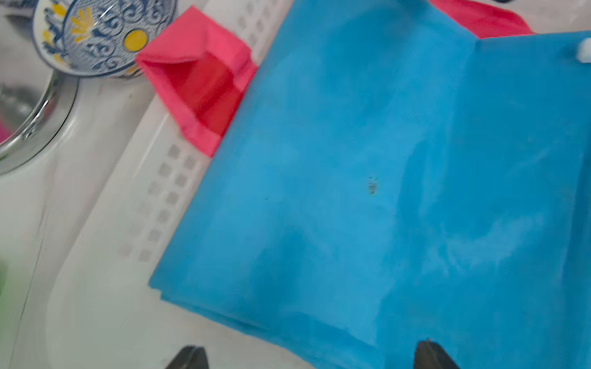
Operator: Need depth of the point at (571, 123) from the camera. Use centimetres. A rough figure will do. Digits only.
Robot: 19
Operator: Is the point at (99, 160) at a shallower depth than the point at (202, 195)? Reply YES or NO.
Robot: NO
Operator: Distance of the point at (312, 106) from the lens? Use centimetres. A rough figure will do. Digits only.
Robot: 20
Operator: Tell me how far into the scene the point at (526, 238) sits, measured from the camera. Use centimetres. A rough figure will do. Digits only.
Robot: 19
